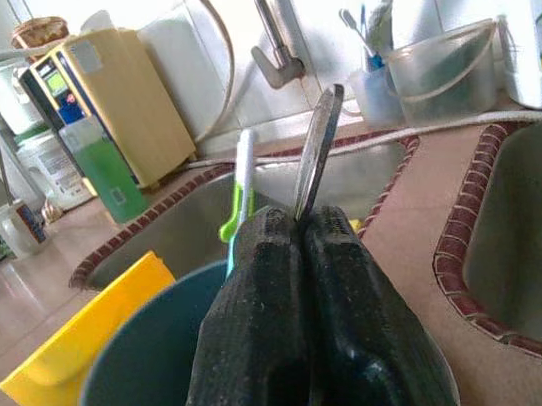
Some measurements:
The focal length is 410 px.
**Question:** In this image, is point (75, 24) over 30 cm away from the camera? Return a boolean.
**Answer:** True

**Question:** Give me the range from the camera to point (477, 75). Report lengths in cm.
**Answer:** 40.9 cm

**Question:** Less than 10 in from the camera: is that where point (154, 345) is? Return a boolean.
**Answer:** True

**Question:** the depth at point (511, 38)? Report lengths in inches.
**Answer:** 15.3 in

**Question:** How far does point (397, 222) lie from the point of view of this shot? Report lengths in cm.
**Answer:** 32.5 cm

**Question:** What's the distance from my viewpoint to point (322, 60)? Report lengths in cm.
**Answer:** 60.5 cm

